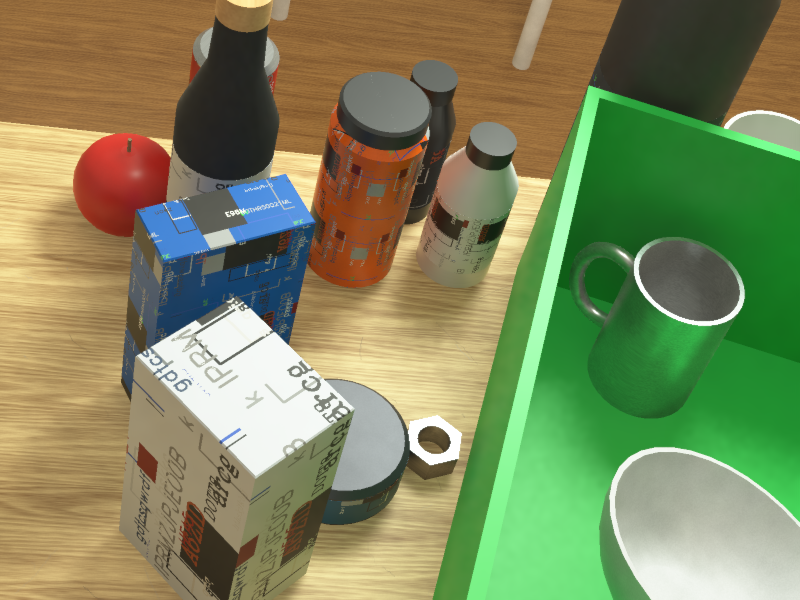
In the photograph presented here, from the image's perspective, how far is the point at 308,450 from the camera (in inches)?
27.29

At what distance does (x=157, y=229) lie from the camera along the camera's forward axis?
2.490 feet

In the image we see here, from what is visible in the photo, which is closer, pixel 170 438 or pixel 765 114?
pixel 170 438

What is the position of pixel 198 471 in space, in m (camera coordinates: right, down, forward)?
(-0.097, 0.083, 0.707)

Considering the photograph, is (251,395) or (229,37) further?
(229,37)

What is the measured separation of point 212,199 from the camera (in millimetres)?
780

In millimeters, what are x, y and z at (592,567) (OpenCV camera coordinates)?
(113, 157, 861)

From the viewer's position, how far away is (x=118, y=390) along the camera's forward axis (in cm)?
87.9

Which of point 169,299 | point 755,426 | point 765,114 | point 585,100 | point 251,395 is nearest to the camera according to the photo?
point 251,395

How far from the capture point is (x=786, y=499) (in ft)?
3.021

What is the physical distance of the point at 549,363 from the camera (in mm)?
954

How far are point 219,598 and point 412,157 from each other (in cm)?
28.5

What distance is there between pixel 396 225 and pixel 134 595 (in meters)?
0.283

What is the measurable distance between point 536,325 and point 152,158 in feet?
0.993

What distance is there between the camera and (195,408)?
0.684m

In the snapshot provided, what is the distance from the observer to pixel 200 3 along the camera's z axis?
7.243 ft

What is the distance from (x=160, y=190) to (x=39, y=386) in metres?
0.146
